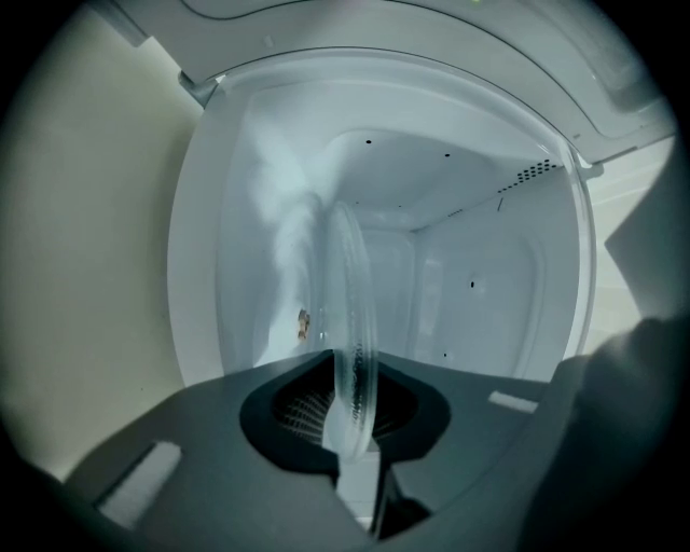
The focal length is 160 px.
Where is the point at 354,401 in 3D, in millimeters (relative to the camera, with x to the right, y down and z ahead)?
(5, 79, 87)

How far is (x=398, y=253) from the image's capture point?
301 millimetres

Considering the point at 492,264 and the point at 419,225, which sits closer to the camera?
the point at 492,264

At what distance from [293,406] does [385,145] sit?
174 millimetres

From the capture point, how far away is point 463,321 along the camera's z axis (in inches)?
7.04

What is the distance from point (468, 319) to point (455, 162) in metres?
0.172

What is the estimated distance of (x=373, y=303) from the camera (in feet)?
0.998

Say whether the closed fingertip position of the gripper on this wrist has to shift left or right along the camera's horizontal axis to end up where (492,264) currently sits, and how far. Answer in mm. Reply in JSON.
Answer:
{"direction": "right", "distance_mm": 143}

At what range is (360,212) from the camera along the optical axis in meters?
0.253

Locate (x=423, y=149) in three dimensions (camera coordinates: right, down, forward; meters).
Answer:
(0.057, -0.093, 0.097)

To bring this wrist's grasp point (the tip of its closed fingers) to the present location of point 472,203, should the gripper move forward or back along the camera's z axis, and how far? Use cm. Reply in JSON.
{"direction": "forward", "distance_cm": 3.2}

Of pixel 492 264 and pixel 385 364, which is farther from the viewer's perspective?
pixel 492 264

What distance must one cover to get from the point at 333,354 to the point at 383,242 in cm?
24.0

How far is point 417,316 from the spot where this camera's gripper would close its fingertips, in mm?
224

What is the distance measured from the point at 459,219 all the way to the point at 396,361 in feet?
0.639

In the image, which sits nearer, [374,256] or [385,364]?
[385,364]

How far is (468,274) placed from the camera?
0.173 metres

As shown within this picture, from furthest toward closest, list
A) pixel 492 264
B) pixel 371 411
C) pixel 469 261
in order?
pixel 469 261 > pixel 492 264 > pixel 371 411

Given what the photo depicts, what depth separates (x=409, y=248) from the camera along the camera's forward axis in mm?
299

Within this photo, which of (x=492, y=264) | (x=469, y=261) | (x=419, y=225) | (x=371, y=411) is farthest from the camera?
(x=419, y=225)

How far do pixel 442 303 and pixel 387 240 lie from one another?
14.7 centimetres

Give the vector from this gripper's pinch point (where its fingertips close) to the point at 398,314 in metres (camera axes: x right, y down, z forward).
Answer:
(0.095, 0.024, 0.197)

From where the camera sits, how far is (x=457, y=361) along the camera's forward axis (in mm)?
177

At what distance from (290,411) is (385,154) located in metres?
0.180

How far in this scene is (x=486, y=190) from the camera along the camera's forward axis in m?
0.111

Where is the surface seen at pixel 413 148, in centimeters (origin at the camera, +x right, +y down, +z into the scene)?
(5.0, -9.4, 9.8)

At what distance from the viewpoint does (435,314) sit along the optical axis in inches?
9.64
